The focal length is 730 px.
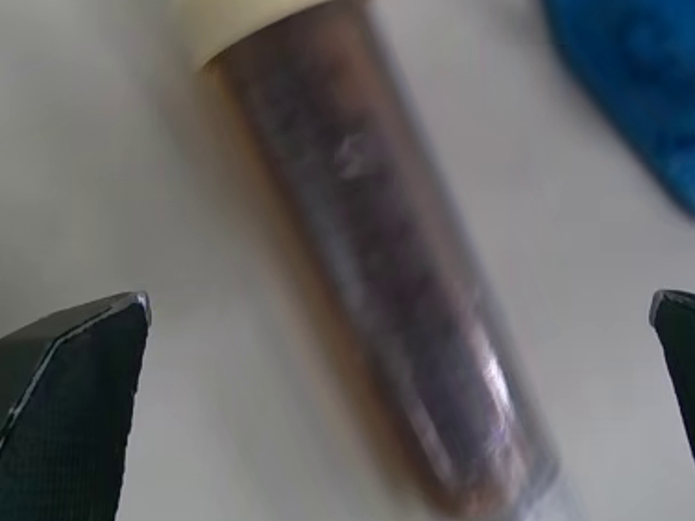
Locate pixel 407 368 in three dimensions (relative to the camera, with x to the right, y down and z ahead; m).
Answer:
(0.011, 0.019, 0.130)

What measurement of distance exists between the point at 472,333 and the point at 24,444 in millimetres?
88

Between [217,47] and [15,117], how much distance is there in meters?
0.036

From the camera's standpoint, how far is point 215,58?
0.118m

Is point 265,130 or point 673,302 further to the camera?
point 265,130

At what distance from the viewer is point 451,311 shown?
133mm

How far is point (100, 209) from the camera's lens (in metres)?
0.126

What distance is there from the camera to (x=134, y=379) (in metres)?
0.095

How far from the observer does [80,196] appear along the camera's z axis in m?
0.125

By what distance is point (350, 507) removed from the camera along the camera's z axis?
14.9 centimetres

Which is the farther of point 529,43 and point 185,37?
point 529,43

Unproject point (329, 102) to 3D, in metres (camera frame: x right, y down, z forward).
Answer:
(-0.003, -0.026, 0.121)

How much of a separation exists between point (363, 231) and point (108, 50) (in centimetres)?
5.5

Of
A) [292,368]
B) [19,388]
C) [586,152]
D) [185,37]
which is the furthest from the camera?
[586,152]

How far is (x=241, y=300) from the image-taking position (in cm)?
13.8

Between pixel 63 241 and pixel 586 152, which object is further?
pixel 586 152

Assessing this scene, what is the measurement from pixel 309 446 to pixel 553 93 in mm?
97

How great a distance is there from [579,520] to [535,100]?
9.5 centimetres

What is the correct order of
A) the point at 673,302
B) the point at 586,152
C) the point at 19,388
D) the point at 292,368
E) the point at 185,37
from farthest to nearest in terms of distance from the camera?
the point at 586,152 > the point at 292,368 > the point at 185,37 > the point at 673,302 > the point at 19,388

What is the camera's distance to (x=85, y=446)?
0.078 m

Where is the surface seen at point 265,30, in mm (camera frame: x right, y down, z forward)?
(-13, -37, 116)

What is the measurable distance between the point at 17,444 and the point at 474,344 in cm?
8.9

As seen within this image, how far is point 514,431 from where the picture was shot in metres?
0.140
